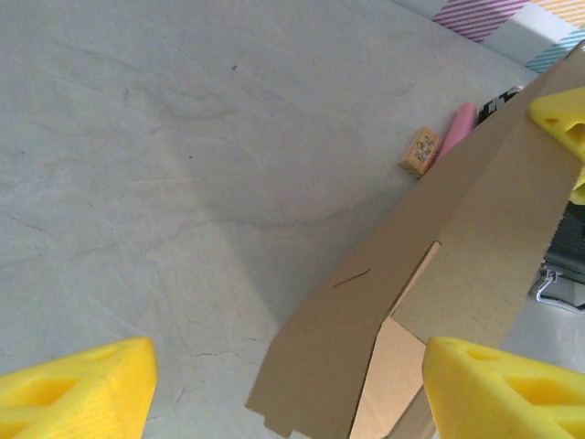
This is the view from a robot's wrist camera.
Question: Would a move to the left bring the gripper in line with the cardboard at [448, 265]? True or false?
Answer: False.

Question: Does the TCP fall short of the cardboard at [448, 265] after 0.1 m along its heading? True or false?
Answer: False.

